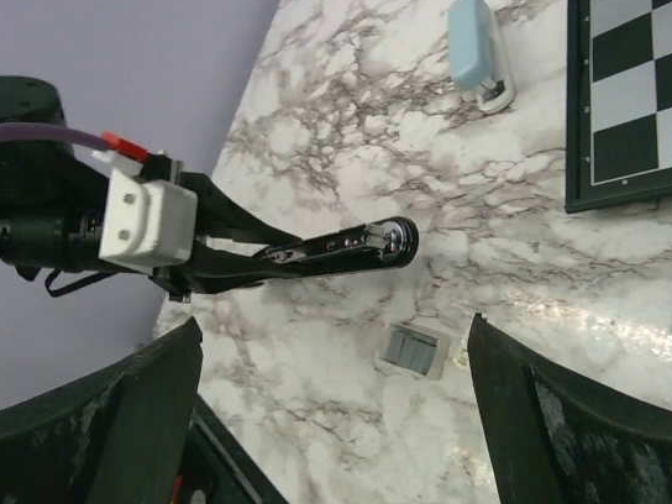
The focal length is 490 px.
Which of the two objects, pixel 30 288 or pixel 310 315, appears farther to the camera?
pixel 30 288

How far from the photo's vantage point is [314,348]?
1.532ft

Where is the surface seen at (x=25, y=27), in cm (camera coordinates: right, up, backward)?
(-41.5, 30.0, -67.0)

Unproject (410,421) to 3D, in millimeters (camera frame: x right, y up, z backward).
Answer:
(56, -126, -353)

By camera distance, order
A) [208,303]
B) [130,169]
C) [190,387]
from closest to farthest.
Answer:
[190,387] < [130,169] < [208,303]

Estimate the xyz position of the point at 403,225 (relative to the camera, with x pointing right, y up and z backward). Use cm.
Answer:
(4.6, 1.8, -33.2)

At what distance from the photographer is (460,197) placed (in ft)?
1.267

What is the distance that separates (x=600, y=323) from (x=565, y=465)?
0.225 meters

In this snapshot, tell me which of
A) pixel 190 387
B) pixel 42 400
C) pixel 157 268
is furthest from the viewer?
pixel 157 268

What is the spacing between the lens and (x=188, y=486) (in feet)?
1.809

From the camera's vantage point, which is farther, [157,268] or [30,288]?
[30,288]

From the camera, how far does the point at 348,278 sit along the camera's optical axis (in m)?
0.460

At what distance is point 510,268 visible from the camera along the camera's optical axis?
1.084ft

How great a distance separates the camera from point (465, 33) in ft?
1.226

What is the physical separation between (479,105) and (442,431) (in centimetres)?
25.3

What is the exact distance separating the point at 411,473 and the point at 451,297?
13.1 centimetres

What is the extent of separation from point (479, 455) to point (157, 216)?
0.795 feet

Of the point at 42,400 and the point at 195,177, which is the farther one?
the point at 195,177

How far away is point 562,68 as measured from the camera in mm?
349

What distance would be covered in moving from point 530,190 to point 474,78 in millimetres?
92

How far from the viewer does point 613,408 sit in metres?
0.078

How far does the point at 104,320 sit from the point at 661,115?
2.589 ft

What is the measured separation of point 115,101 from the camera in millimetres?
743
